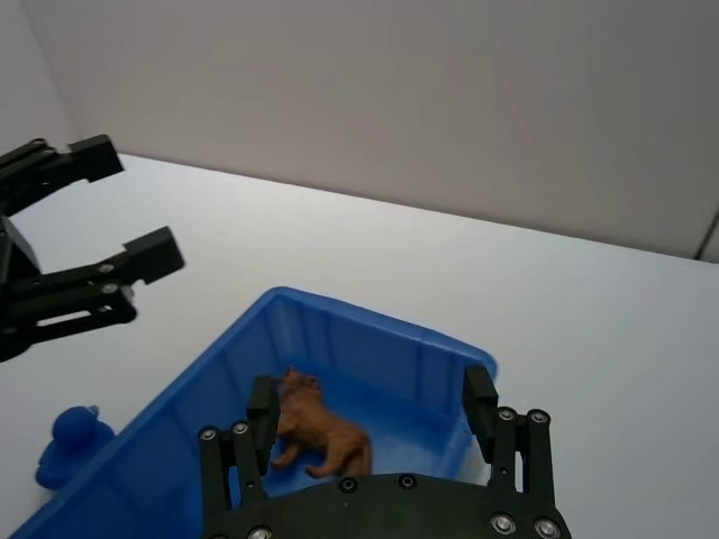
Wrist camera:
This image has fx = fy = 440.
Query: At which pixel can you see a blue box, and how far away, in centimeters? Don't guess: give n/a if it isn't shown.
Result: [371, 338], 31.8cm
Query: please estimate depth for the brown lion doll
Don't guess: give n/a if it isn't shown.
Result: about 29.5cm
